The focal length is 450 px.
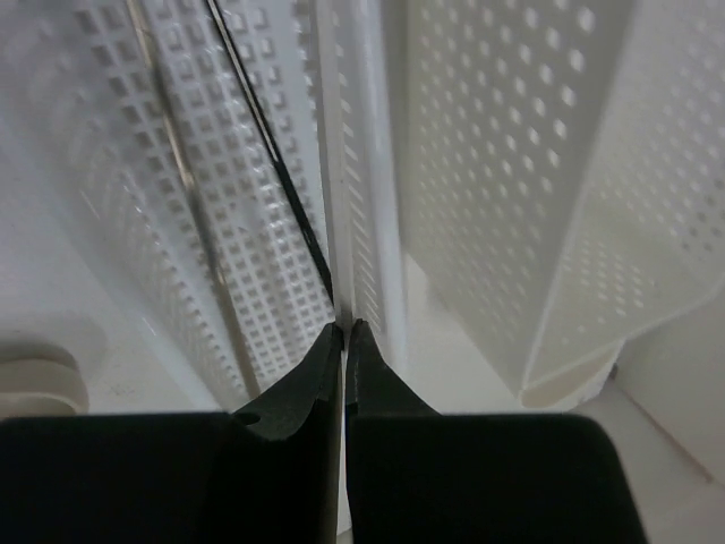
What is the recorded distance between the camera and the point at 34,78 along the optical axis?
137 mm

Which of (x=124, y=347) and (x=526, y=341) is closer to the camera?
(x=526, y=341)

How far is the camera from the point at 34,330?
18.9 centimetres

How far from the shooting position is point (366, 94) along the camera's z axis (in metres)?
0.154

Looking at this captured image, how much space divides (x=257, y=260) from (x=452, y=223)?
0.302ft

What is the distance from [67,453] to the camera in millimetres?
32

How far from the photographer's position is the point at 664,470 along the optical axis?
0.515m

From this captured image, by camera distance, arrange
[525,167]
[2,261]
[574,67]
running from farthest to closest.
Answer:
1. [2,261]
2. [525,167]
3. [574,67]

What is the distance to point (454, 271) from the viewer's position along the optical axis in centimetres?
21.1

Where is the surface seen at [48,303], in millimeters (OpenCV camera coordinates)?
(-132, 12, 184)

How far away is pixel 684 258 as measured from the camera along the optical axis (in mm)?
226

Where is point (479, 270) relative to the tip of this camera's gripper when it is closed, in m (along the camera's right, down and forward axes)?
(0.054, -0.021, 0.039)

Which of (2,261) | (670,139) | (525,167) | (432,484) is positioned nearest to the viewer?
(432,484)

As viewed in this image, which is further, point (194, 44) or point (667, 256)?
point (667, 256)

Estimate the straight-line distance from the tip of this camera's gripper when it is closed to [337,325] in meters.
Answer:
0.011

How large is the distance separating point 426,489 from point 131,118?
0.543 feet

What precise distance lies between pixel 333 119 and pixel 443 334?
0.200 m

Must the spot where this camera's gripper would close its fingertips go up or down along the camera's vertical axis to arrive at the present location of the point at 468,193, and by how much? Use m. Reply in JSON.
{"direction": "up", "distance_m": 0.051}

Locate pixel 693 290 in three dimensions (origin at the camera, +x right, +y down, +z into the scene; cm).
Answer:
(16.5, 0.8, 22.2)

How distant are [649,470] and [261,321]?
1.703 feet

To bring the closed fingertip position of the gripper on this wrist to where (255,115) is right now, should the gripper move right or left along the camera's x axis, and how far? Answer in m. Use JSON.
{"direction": "left", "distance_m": 0.037}

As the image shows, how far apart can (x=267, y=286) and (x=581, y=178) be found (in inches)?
6.04

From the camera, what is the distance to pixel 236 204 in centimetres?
19.1

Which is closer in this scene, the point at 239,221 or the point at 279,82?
the point at 279,82

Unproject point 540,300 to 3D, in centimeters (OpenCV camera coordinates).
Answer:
(6.2, 0.9, 15.6)

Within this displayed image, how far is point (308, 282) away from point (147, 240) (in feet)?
0.267

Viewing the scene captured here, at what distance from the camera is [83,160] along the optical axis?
15.6cm
